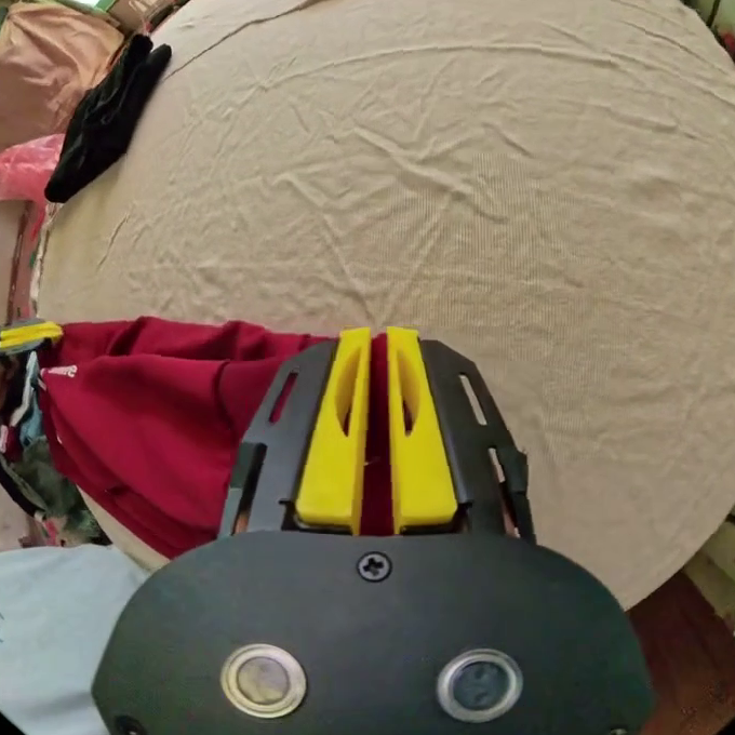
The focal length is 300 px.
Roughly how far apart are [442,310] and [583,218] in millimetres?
101

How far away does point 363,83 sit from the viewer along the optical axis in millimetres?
169

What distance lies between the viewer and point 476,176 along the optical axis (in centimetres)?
15.1

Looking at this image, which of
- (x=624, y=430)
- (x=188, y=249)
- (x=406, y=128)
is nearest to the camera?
(x=624, y=430)

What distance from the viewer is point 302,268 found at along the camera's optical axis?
18.9 cm

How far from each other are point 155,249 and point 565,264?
34.4 centimetres

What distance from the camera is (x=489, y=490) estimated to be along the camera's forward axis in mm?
65

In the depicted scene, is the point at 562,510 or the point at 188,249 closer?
the point at 562,510

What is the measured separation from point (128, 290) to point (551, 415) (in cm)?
39.1

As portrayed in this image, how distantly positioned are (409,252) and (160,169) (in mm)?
309

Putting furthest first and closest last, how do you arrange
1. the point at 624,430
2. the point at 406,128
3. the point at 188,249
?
the point at 188,249, the point at 406,128, the point at 624,430

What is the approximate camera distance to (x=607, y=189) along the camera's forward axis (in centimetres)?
12.5

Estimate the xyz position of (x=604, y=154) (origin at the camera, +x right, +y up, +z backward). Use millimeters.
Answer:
(150, 128, -122)

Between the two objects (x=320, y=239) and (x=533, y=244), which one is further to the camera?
(x=320, y=239)

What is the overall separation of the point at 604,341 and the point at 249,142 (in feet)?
0.992

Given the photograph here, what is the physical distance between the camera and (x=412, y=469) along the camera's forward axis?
0.231 feet

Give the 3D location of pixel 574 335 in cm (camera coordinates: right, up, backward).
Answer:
(11.2, 1.5, -14.0)

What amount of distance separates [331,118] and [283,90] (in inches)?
3.01

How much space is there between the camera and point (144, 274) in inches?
9.77

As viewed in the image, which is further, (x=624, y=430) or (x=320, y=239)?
(x=320, y=239)

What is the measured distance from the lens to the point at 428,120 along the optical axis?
0.514 feet

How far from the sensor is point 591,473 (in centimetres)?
14.0

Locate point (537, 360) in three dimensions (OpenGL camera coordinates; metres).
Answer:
(0.091, 0.002, -0.148)
